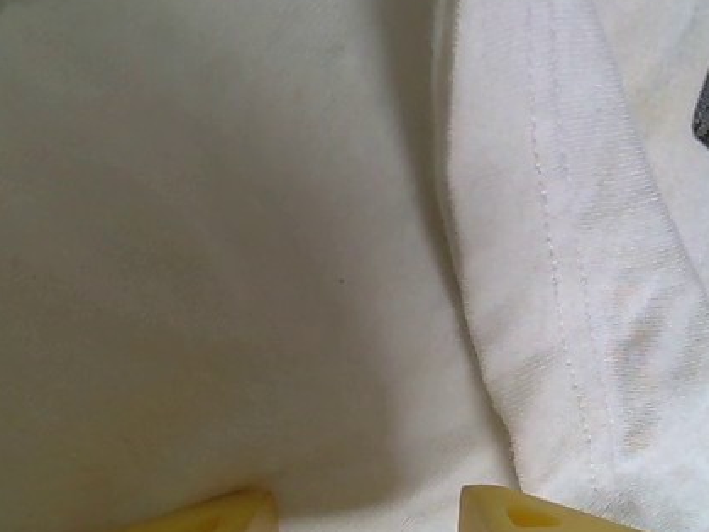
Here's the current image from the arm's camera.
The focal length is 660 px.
Between the surface at [381, 470] and the surface at [200, 56], the one more in the foreground is the surface at [200, 56].
The distance between the lens and the surface at [24, 483] is 7.8 centimeters.
The z-distance from the camera to the surface at [457, 432] is 10.8 centimeters.
